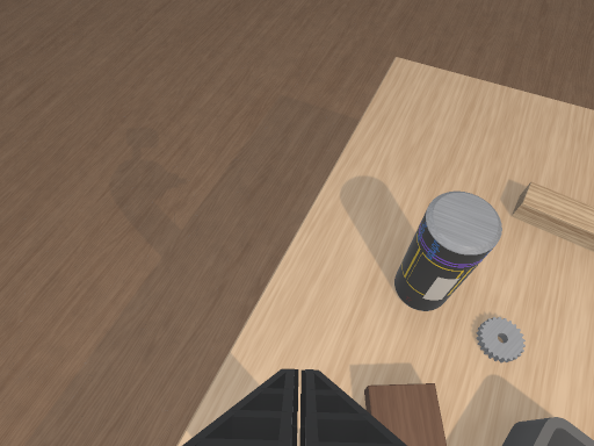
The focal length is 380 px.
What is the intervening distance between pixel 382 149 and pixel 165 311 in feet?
3.418

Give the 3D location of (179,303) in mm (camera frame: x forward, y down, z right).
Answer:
(1293, 271, -396)

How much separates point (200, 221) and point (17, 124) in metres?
1.048

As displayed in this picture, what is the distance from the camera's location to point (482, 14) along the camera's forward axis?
2042 millimetres

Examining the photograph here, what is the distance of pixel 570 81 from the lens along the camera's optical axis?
1761 mm

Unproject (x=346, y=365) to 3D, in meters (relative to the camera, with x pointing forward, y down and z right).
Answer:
(0.354, 0.131, 0.045)

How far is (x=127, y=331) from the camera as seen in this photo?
125.1cm

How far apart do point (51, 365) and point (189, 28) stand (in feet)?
5.706

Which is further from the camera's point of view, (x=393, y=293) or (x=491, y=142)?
(x=491, y=142)

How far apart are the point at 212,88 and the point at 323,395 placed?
1.892m

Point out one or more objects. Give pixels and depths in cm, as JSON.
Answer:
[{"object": "gear", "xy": [507, 336], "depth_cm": 35.1}, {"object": "can", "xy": [447, 249], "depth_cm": 26.7}, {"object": "block", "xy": [407, 412], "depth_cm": 30.4}]

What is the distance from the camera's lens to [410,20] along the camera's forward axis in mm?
2040

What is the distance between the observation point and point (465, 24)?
2002 mm

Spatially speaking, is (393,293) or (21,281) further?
(21,281)

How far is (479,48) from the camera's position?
1904 mm

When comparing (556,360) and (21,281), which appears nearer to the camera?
(556,360)

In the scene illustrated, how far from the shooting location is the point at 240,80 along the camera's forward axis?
1.847 metres

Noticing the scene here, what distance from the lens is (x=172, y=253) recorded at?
4.556 feet
